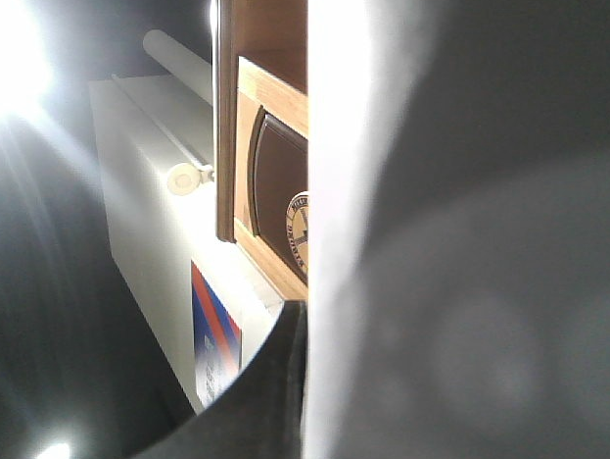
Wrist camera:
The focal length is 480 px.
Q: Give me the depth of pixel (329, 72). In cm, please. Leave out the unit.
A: 9
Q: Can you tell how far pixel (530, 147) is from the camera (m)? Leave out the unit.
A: 0.06
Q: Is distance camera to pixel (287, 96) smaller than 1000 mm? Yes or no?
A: Yes.
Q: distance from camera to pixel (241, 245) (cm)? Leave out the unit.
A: 125
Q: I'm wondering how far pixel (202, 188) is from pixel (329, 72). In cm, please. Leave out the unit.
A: 154
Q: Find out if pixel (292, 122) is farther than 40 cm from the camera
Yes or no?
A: Yes.
